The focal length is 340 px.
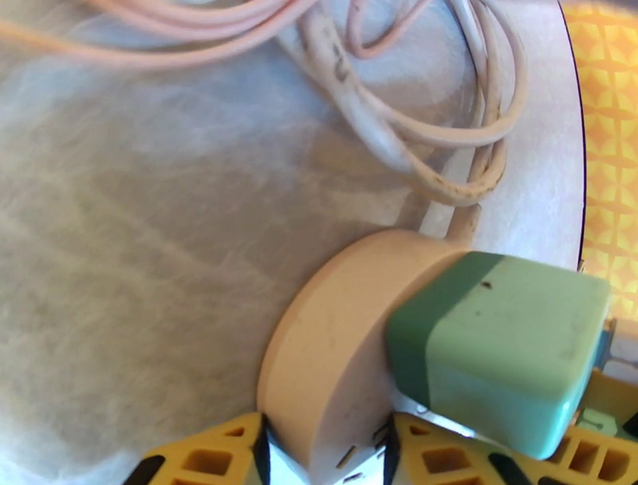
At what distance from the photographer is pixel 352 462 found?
0.09 metres

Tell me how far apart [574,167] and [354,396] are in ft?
1.20

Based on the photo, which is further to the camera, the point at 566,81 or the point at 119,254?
the point at 566,81

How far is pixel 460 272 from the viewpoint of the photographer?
0.08 m

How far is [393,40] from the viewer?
0.09 meters

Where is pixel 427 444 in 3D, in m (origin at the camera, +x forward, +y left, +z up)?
(0.069, -0.026, -0.046)

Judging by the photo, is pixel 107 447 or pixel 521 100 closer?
pixel 107 447

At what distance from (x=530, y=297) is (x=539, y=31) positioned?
0.26 m

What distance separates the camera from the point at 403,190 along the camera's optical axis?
0.11 metres

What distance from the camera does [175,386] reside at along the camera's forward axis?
0.247 feet

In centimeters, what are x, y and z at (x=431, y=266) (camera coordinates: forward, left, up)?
(8.1, -2.8, -0.3)

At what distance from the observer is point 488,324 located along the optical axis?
0.06 metres

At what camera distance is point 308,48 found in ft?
0.24

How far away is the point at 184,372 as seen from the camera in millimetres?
76

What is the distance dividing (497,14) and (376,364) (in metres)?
0.16

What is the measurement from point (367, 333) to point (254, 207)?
0.128 feet

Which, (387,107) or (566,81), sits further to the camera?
(566,81)

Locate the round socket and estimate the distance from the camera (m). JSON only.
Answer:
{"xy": [328, 334], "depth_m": 0.079}
